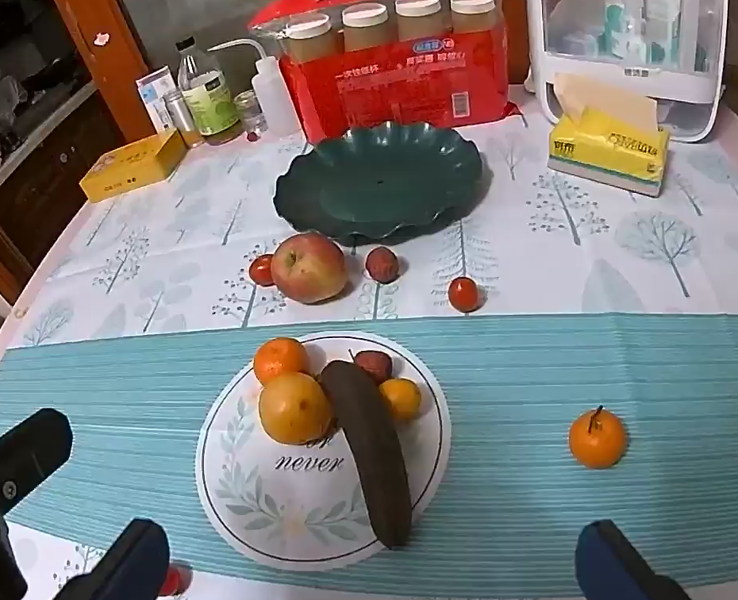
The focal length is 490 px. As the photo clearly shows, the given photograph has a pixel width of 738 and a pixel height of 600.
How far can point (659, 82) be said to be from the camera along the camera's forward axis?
0.488 m

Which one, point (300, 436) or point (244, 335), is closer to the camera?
point (300, 436)

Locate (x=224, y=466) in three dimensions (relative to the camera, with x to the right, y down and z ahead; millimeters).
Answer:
(-117, 130, 360)

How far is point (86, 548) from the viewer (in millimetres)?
326

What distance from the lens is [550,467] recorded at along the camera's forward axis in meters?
0.305

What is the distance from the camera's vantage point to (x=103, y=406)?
43.4 centimetres

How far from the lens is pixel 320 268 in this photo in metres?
0.425

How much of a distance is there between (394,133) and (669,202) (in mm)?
358

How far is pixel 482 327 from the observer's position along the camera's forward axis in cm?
40.2

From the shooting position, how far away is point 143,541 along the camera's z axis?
0.091 meters

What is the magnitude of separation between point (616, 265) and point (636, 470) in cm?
20.8

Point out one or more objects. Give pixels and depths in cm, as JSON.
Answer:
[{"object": "small red fruit", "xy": [373, 364], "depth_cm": 36.7}, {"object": "loose tangerine", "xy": [597, 437], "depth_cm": 28.1}, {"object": "apple", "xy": [309, 267], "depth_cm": 42.3}, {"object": "dark green dish", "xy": [381, 178], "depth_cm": 57.9}, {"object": "white plate", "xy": [292, 519], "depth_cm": 31.8}, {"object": "blackened banana", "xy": [371, 451], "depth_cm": 29.9}]

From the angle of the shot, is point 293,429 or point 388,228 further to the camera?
point 388,228

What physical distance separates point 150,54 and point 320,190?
0.518 metres

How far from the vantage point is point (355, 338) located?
16.60 inches

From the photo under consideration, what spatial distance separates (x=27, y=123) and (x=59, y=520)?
1678mm

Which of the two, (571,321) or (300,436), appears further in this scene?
(571,321)

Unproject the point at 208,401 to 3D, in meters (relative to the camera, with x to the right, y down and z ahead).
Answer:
(-0.143, 0.087, 0.408)
